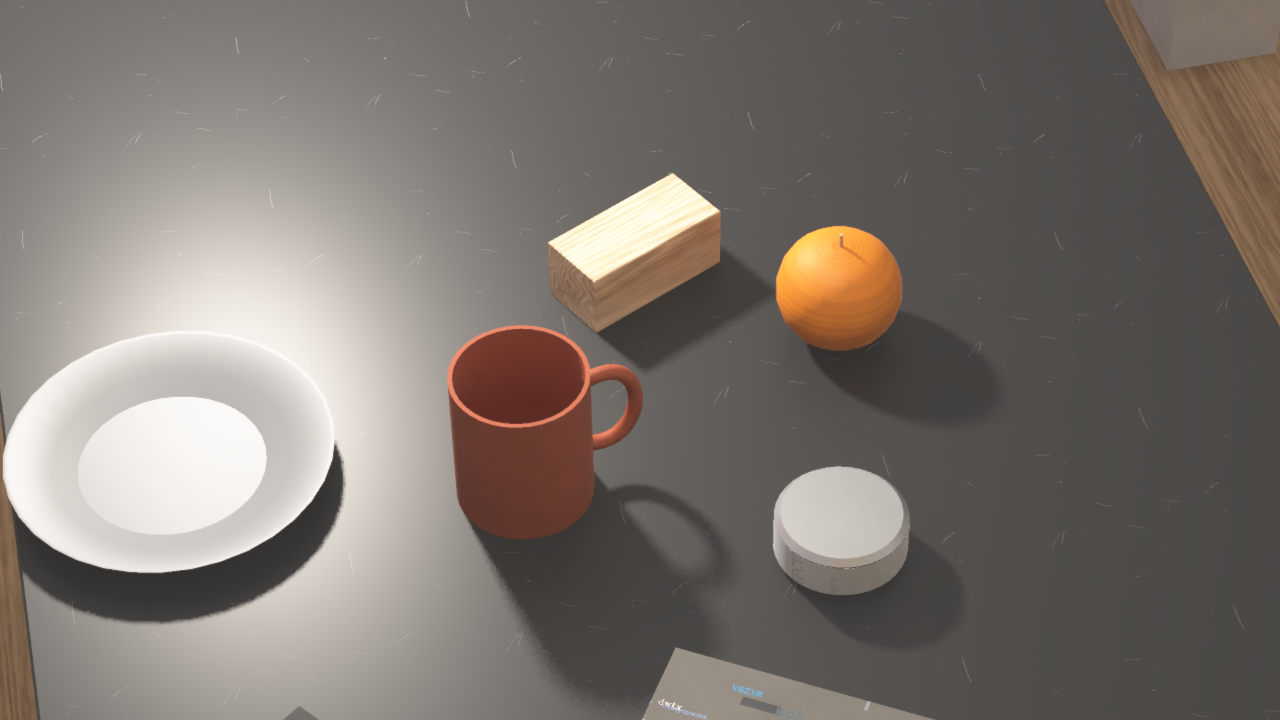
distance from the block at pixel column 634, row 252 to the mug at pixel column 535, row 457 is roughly 22 centimetres
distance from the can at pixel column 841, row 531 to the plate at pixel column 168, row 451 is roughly 45 centimetres
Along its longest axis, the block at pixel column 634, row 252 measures 12 centimetres.
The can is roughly 8 centimetres across.
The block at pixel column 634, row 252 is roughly 7 centimetres across.
